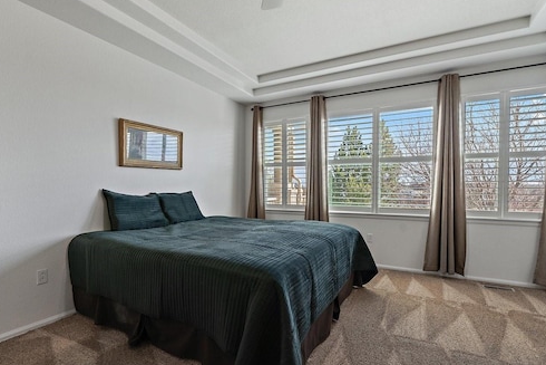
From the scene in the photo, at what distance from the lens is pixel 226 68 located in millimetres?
3816

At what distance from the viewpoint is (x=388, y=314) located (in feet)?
8.02

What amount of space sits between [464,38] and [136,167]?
3.73 metres

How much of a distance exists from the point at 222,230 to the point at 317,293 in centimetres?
122

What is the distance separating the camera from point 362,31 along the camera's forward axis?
304 cm

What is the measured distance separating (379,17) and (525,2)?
1.20m

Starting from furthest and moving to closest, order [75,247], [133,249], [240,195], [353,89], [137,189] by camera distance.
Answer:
[240,195] → [353,89] → [137,189] → [75,247] → [133,249]

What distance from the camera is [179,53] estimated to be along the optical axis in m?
3.12

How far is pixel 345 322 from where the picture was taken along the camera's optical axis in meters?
2.30

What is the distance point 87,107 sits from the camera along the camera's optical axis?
105 inches

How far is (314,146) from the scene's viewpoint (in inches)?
169

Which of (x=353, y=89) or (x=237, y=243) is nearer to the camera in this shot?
(x=237, y=243)

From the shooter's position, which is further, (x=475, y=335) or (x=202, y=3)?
(x=202, y=3)

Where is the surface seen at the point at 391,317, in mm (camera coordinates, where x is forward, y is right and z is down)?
(2380, 1007, 1156)

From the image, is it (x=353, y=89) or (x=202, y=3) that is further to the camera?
(x=353, y=89)

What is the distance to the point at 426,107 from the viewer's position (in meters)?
3.77

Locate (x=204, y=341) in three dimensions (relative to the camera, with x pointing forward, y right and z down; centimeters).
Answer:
(163, -41, 94)

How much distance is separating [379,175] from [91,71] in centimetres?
360

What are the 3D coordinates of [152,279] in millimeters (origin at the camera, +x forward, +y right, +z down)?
(1810, -792, 639)

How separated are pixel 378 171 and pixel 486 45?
1.77 m

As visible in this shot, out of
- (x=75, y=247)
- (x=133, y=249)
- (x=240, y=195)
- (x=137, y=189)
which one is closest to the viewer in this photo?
(x=133, y=249)

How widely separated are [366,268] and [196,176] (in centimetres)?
250

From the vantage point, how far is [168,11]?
268cm
